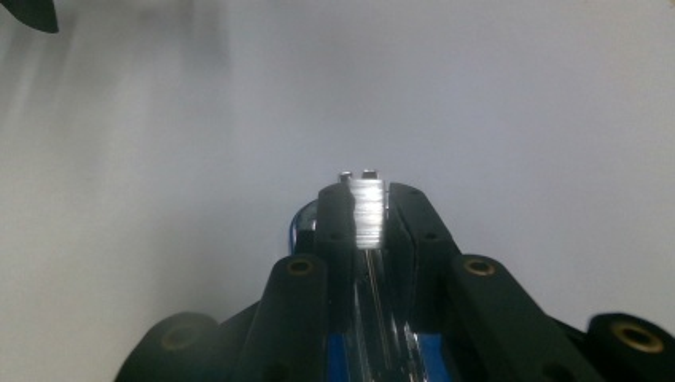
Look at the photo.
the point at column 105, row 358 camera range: 134 mm
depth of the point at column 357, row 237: 93 mm
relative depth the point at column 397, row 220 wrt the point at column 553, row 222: -75 mm
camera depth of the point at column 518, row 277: 149 mm
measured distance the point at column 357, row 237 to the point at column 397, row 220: 12 mm
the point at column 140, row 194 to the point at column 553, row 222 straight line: 198 mm
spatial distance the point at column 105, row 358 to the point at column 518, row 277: 172 mm
